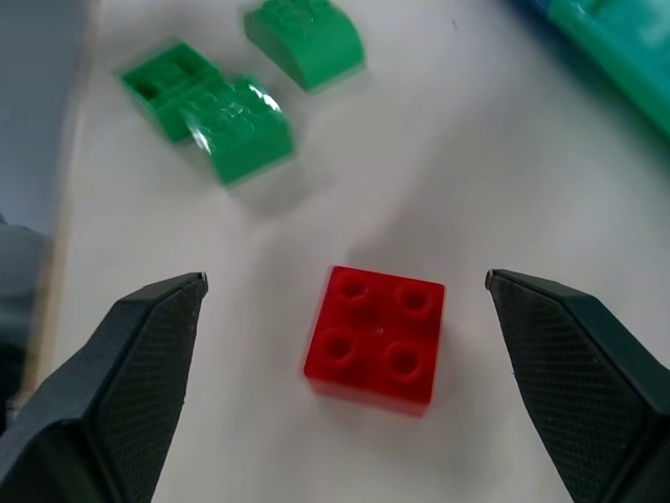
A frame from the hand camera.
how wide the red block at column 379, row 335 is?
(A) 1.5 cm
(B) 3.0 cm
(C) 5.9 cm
(B)
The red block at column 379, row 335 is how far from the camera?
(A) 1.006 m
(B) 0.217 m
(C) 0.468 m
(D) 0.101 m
(D)
